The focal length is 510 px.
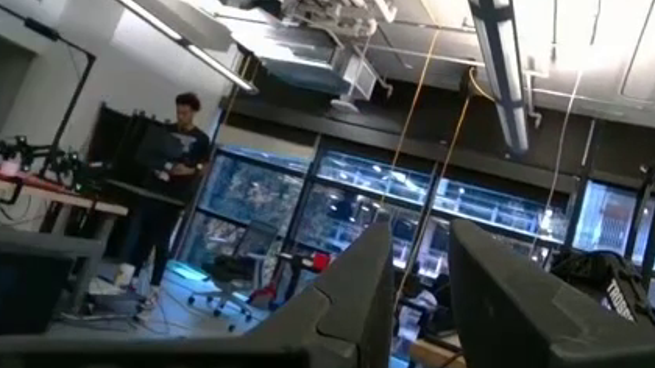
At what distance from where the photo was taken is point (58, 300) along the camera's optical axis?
3.477 metres

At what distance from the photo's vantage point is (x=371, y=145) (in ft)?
16.832

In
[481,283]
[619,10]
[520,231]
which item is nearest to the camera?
[481,283]

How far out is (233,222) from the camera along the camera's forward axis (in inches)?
215.97

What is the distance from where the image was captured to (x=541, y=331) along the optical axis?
2.38 inches

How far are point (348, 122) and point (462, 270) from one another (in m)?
5.253

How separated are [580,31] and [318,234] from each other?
118.64 inches

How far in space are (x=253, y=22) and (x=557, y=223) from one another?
3327mm

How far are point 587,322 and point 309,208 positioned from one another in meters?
5.147

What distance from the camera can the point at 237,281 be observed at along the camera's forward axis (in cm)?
519.1

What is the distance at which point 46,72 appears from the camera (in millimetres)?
4442

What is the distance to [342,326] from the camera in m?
0.063

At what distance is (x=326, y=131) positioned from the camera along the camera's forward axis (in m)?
5.365

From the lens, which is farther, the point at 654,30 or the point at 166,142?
the point at 166,142

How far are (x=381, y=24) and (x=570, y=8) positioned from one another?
170.7 cm

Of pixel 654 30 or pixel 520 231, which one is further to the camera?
pixel 520 231

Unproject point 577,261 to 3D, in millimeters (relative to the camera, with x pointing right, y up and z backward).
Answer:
(398, -123, -772)

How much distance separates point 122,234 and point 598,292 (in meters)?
3.975

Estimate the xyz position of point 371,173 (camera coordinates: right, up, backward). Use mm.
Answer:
(453, 104, -5035)

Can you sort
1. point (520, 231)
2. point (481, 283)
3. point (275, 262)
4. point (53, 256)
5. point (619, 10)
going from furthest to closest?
point (275, 262) → point (520, 231) → point (53, 256) → point (619, 10) → point (481, 283)

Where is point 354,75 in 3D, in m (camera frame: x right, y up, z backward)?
(0.278, 1.075, -4.960)

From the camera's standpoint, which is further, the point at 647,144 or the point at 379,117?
the point at 379,117

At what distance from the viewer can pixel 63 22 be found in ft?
15.540
